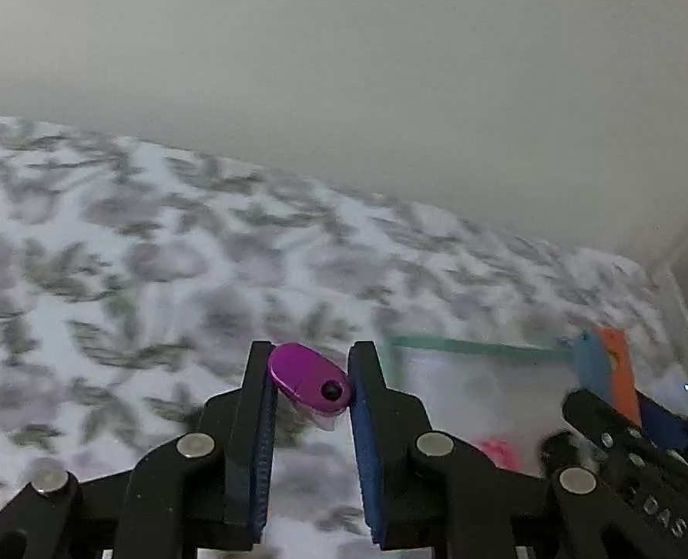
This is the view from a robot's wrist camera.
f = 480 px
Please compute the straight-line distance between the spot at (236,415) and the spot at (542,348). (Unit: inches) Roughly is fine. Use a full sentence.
The distance of the spot at (236,415) from the spot at (542,348) is about 15 in.

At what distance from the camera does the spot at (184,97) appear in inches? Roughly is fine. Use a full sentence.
From the lens, the spot at (184,97) is about 17 in away.

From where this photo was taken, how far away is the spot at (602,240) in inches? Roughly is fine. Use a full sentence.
In camera coordinates, the spot at (602,240) has a depth of 23 in.

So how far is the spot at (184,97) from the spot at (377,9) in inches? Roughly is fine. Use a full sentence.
In the real scene, the spot at (184,97) and the spot at (377,9) are separated by 8 in, point to point.

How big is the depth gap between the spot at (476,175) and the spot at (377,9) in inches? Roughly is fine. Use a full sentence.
The spot at (476,175) is more remote from the camera than the spot at (377,9) by 5 in.

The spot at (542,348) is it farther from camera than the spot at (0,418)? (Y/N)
Y.

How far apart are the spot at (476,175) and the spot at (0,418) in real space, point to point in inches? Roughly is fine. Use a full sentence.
The direct distance between the spot at (476,175) and the spot at (0,418) works out to 20 in.

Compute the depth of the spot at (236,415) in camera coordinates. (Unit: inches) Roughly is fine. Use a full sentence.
The distance between the lens and the spot at (236,415) is 3 in.

